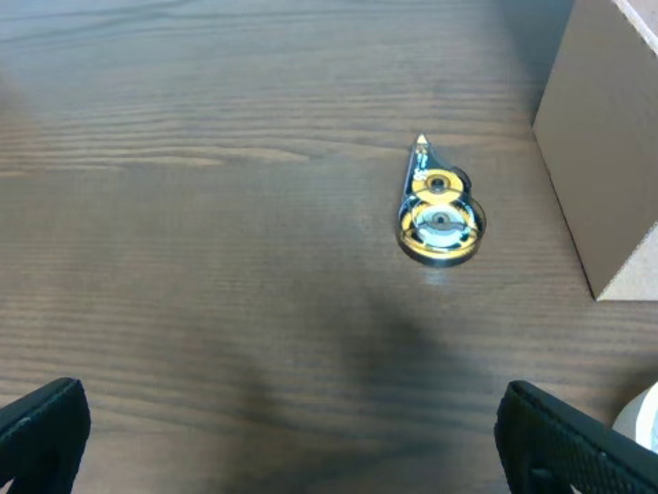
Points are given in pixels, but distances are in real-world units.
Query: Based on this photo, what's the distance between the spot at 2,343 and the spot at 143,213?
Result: about 11.1 cm
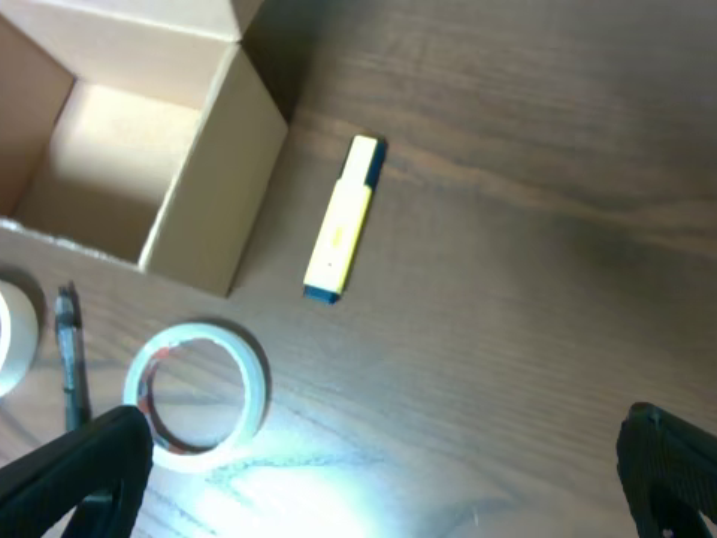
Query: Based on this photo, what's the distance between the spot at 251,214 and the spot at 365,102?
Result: about 11.5 cm
